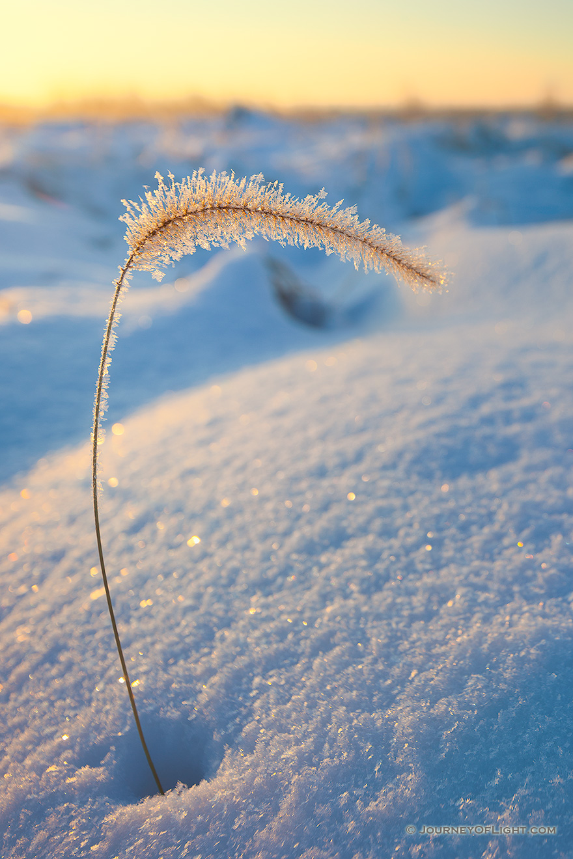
**Please identify which of the thin green stem at 96,509 and the point at 426,558 is nearest the camera.**
thin green stem at 96,509

**distance from camera to the point at 139,220? Measure in inches. Round it. Number only.**
5

**does the point at 97,722 exceed 12 inches in distance from the camera**
no

**So how far away from us is the point at 308,729 in this picture? Measure in inches. Round it. Number only.**
6

